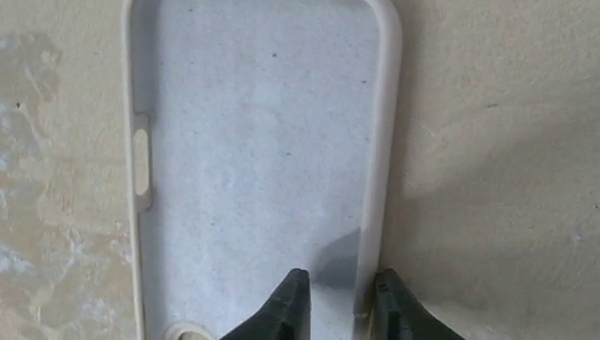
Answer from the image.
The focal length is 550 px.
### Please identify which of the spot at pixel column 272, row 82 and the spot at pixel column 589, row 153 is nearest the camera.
the spot at pixel column 589, row 153

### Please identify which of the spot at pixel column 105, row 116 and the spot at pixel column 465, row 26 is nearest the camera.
the spot at pixel column 465, row 26

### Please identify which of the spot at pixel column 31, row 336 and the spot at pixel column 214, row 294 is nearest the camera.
the spot at pixel column 214, row 294

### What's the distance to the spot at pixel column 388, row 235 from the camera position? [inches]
5.7 inches

